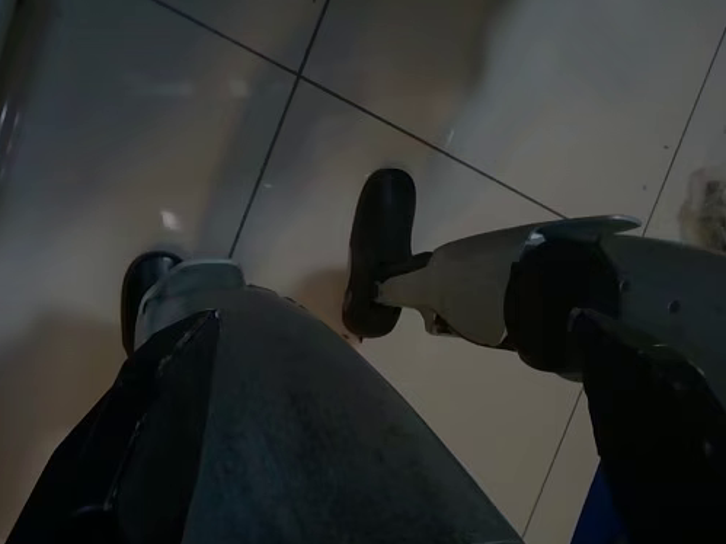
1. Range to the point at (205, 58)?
55.7 centimeters.
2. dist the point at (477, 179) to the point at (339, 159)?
18.3 centimeters.
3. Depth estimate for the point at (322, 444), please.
12.3 centimeters.
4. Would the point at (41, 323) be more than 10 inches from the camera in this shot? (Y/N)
Y.
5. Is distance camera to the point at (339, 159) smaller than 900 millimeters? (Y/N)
Y.
